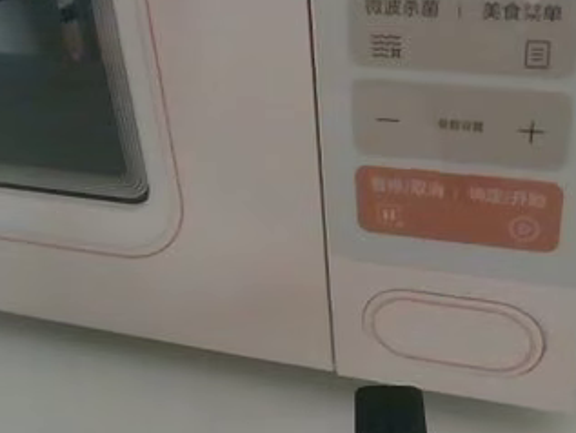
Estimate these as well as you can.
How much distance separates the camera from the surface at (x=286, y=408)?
26.5 centimeters

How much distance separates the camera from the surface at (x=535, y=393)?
22.7 centimeters

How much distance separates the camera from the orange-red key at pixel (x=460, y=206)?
20.0 centimeters

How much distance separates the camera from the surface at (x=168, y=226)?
24.4 centimeters

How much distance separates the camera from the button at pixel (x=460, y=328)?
22.3 centimeters

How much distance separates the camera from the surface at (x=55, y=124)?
24.6 centimeters

